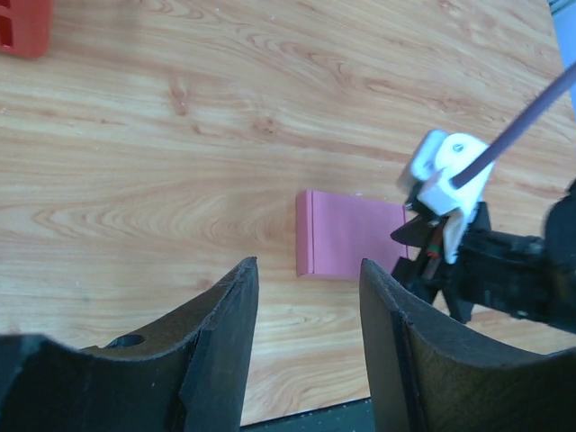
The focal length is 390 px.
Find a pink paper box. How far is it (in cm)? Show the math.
Pixel: (346, 224)
Edge pixels: (352, 196), (352, 279)
Size in the image = 279 - 196 = 83 px
Actual size ≈ 8.4 cm
Depth = focal length × actual size / size in the image = 390 × 8.4 / 83 = 39.5 cm
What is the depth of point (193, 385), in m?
0.065
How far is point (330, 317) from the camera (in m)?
0.383
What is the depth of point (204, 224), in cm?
33.9
